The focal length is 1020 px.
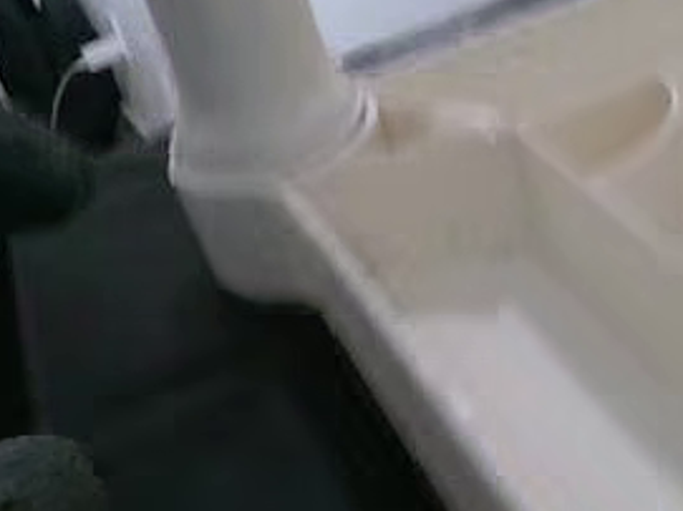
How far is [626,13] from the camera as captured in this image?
0.31 m

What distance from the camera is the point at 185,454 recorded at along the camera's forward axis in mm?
249

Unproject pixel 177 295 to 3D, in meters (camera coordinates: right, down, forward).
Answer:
(-0.049, 0.012, 0.307)

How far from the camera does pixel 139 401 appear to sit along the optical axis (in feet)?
0.89

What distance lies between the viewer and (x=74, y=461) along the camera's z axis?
0.312 ft

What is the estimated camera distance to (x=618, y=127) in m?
0.28

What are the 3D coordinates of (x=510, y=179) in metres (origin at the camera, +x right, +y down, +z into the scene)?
(0.044, -0.019, 0.268)

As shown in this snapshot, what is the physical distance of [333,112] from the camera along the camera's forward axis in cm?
27.7

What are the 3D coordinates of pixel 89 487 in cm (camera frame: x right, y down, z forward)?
(-2.4, 2.2, 9.6)

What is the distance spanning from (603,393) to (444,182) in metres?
0.08

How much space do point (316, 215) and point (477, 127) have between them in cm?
5.2

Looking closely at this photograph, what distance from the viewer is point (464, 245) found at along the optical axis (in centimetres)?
27.2

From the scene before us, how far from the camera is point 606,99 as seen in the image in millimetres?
286

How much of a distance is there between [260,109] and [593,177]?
8.9 centimetres

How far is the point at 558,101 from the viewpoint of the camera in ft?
0.98
